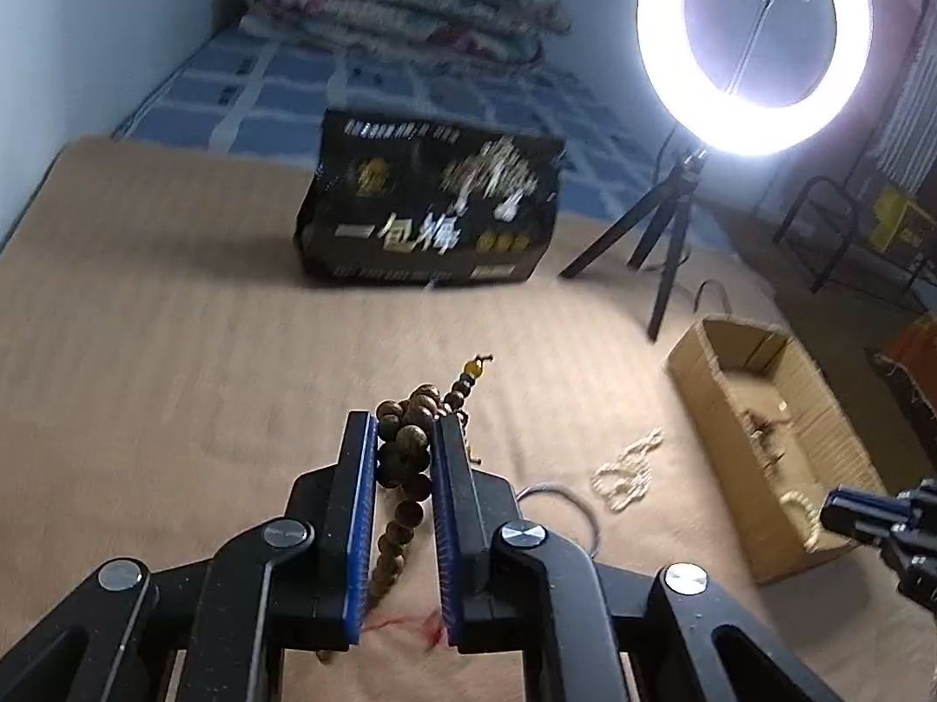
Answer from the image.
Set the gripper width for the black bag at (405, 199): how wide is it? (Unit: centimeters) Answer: 15 cm
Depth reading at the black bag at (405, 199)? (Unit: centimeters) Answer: 45 cm
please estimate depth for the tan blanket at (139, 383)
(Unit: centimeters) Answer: 34 cm
